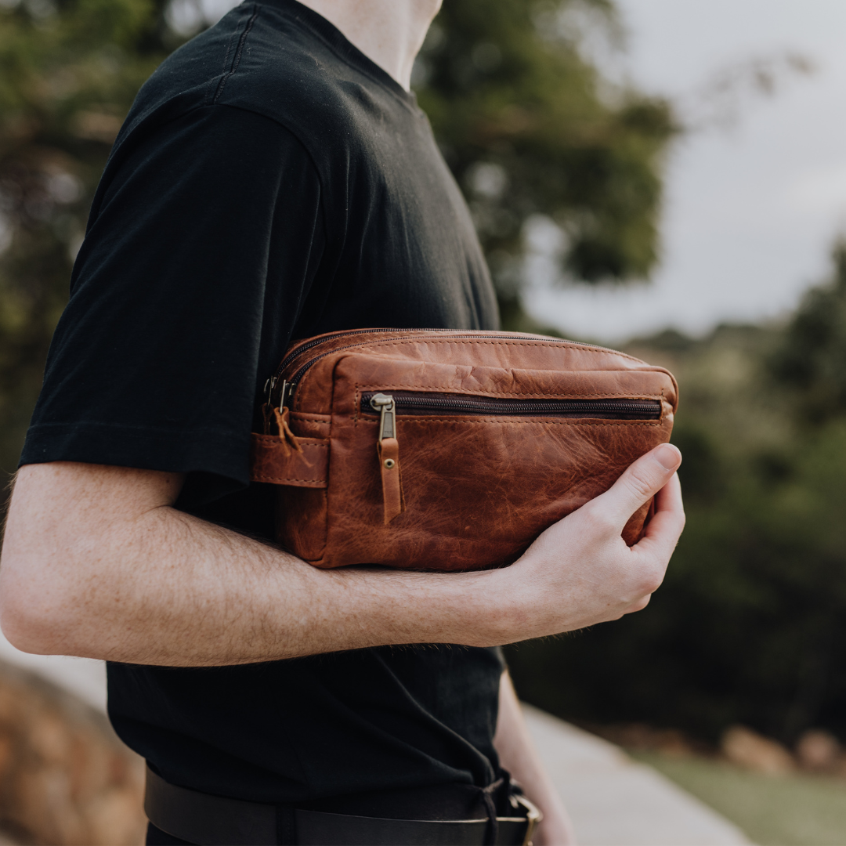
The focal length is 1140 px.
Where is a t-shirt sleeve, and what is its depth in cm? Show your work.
Location: (182, 298)
Edge pixels: (115, 464), (257, 116)
Span in pixels = √((257 - 115)² + (464 - 116)²) = 376 px
True span ≈ 21.5 cm
Distance = focal length × true span / span in pixels = 1140 × 21.5 / 376 = 65.2 cm
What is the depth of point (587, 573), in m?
0.735
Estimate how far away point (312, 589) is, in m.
0.690
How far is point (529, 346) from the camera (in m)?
0.753
